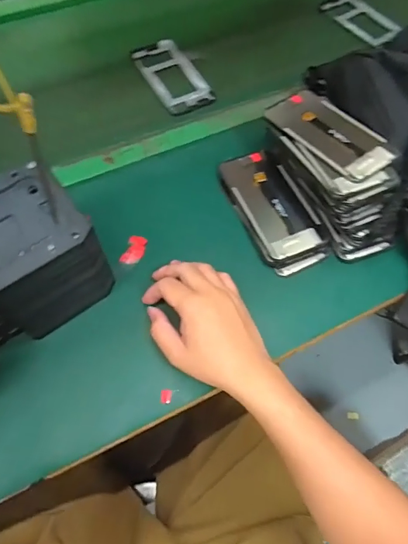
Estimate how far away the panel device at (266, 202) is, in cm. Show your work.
Endpoints: (243, 156), (301, 258)
Actual size ≈ 14.4 cm
Size in the image = √((301 - 243)² + (258 - 156)²) = 117 px
Focal length ≈ 420 px
Distance = focal length · actual size / size in the image = 420 · 14.4 / 117 = 51.7 cm
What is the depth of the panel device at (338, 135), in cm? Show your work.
Endpoints: (282, 100), (382, 169)
Actual size ≈ 14.2 cm
Size in the image = √((382 - 282)² + (169 - 100)²) = 121 px
Distance = focal length · actual size / size in the image = 420 · 14.2 / 121 = 49.3 cm
